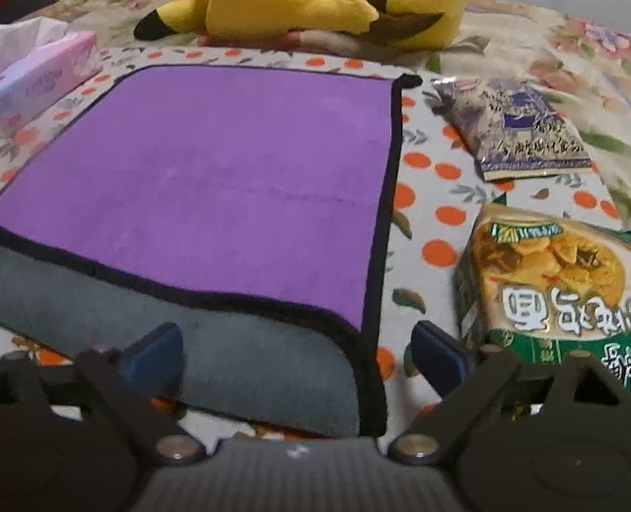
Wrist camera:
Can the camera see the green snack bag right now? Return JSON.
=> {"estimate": true}
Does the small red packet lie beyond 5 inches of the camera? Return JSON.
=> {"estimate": null}
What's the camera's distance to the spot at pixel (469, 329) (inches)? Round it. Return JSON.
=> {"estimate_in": 7}
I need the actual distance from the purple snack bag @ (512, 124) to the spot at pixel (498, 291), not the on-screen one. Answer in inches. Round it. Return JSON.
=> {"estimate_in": 7}
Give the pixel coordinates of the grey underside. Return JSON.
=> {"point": [199, 344]}
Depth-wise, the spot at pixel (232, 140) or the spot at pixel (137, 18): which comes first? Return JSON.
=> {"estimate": "spot at pixel (232, 140)"}
